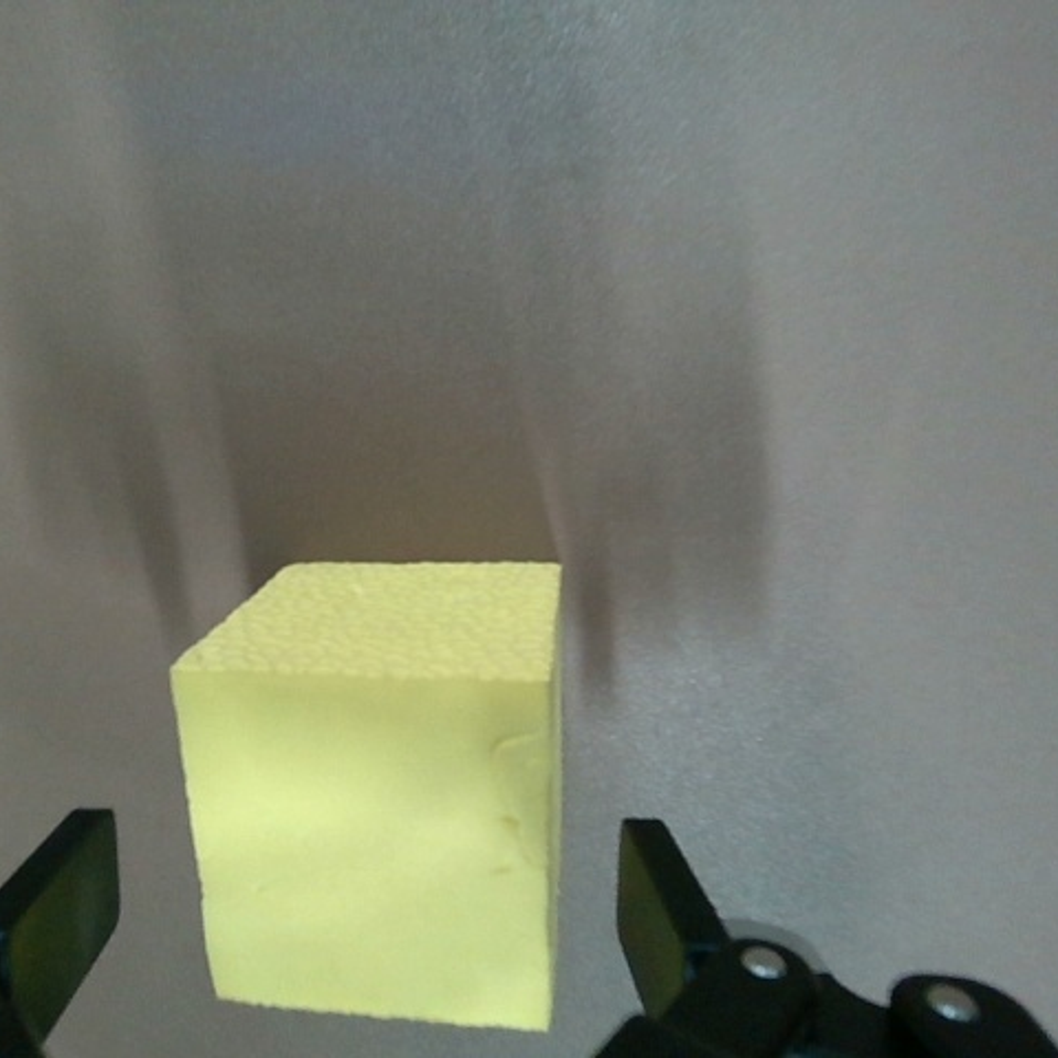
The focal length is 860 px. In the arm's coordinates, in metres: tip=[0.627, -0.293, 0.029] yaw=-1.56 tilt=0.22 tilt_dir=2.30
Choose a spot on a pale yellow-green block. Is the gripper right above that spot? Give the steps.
Pale yellow-green block: at (369, 710)
Going straight down, the gripper lands at: (369, 861)
Gap right in the image ≈ 0.007 m
Gap up in the image ≈ 0.044 m
Image right, in the arm's axes = (cos(yaw), sin(yaw)) = (cos(-1.56), sin(-1.56)) = (0.011, -1.000)
Image up, in the arm's axes = (-sin(yaw), cos(yaw)) = (1.000, 0.011)
Move = gap right × image right + gap up × image up = 0.007 × (0.011, -1.000) + 0.044 × (1.000, 0.011) = (0.044, -0.007) m
New position = tip + move = (0.627, -0.293) + (0.044, -0.007) = (0.671, -0.300) m
Distance to move = √(0.044² + (-0.007)²) = 0.045 m
Lined up (within 0.02 m)? 0.045 ≥ 0.02, so no
